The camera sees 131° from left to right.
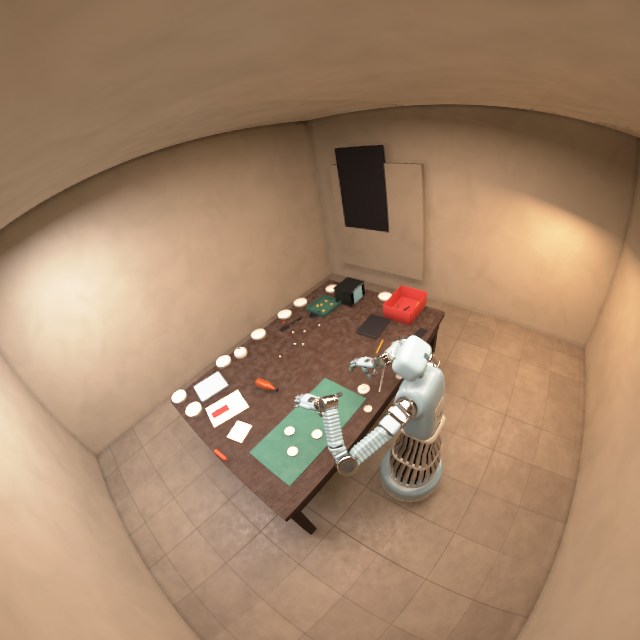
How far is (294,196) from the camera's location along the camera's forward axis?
11.882 ft

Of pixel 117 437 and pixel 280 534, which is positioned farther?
pixel 117 437

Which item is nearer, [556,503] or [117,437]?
[556,503]

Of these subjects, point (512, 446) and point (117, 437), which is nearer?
point (512, 446)

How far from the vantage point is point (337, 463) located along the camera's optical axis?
108.4cm

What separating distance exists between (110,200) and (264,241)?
1989 millimetres

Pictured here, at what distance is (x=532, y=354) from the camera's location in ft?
8.430

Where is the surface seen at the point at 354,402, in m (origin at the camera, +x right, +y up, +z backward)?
(0.215, -0.515, -1.691)

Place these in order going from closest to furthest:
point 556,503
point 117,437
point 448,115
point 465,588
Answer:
point 465,588, point 556,503, point 448,115, point 117,437

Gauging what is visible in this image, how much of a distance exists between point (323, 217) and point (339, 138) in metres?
1.307

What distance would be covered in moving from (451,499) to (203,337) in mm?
3069

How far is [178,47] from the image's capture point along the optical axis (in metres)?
0.378

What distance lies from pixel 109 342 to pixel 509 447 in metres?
3.864

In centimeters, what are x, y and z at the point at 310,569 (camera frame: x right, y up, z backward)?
(-6.6, -174.3, -141.3)

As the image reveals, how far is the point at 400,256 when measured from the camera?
3.517m

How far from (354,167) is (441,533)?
3863 mm

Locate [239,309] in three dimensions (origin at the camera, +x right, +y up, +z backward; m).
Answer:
(-1.034, 0.135, -3.503)

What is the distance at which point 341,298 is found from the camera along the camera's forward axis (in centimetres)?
255.2

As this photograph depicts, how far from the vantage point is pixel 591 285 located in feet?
6.716

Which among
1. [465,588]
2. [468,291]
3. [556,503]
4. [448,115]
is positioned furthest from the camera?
[468,291]

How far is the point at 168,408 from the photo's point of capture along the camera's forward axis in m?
2.824

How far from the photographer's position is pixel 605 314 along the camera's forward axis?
6.320 feet

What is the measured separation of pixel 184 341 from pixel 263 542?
2288 mm
